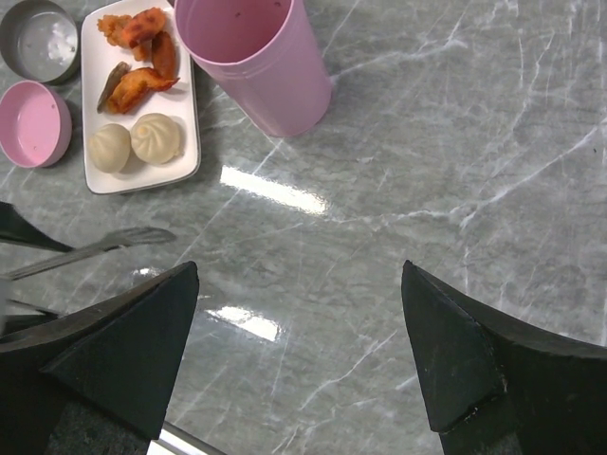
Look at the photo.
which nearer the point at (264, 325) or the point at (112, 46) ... The point at (264, 325).
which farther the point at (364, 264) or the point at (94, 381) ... The point at (364, 264).
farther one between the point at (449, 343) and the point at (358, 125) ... The point at (358, 125).
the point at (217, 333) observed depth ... 0.42 metres.
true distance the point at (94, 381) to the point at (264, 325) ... 0.34 metres.
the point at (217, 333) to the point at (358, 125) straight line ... 0.28 metres.
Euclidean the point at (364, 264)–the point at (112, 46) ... 0.43 metres.
